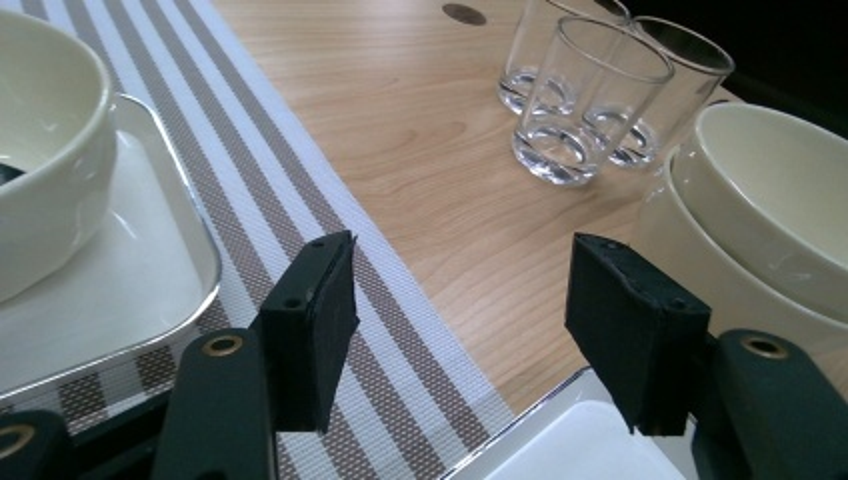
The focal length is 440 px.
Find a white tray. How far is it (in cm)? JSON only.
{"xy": [133, 289], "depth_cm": 17.2}
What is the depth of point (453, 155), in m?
0.285
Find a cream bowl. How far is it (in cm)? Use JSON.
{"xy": [57, 125], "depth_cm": 17.1}
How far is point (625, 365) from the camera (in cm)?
7.9
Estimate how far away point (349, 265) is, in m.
0.098
